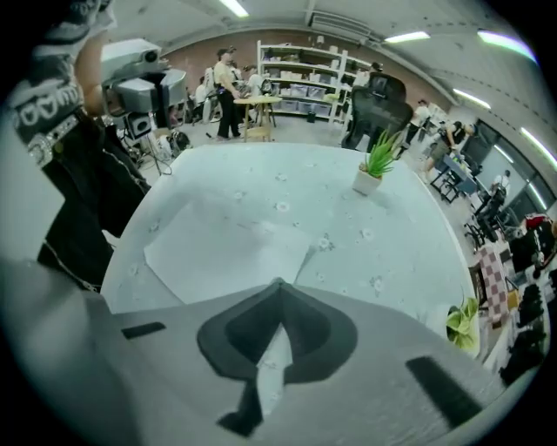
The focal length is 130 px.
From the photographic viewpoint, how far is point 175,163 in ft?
0.957

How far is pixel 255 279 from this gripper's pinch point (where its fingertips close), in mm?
49

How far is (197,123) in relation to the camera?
3.010 m

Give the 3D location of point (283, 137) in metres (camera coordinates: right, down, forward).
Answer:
(0.061, -1.579, 2.254)

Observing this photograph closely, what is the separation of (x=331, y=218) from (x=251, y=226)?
0.408ft

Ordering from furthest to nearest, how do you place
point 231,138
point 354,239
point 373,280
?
point 231,138 > point 354,239 > point 373,280

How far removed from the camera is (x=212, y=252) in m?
0.162

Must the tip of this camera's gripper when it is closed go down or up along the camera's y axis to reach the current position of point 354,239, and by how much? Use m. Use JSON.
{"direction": "up", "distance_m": 0.022}

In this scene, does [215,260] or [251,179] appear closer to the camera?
[215,260]

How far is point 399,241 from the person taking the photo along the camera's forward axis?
179 mm

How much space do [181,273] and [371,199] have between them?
346mm

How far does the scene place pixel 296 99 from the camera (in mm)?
2752

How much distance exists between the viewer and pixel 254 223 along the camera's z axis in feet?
0.627

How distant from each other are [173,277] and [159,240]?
0.073 metres

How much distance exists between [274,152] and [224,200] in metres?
0.189

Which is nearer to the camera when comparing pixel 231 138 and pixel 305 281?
pixel 305 281

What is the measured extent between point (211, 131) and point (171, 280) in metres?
3.463

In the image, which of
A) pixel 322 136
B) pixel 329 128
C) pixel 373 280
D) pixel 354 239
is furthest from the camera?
pixel 329 128

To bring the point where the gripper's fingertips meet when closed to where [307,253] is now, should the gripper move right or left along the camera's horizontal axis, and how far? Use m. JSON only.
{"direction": "right", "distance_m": 0.044}

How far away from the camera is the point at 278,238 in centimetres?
17.9

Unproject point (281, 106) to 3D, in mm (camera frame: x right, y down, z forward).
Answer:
(40, -3097, 2918)

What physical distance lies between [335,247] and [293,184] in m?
0.139

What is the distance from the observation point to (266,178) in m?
0.252

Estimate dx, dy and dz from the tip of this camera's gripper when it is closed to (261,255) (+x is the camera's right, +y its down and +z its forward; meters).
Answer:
(-0.017, -0.007, 0.057)

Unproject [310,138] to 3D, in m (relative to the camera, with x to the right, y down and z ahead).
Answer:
(0.598, -1.618, 2.306)

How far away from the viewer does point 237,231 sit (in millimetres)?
182

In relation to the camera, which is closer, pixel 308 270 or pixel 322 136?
pixel 308 270
